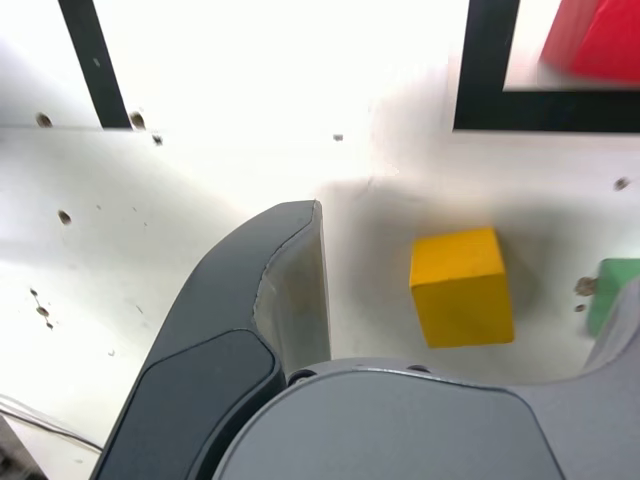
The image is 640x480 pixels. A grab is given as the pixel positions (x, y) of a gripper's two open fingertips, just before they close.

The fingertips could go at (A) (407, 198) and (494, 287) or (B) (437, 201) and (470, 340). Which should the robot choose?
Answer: B

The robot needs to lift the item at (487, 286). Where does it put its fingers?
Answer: [[399, 285], [526, 268]]

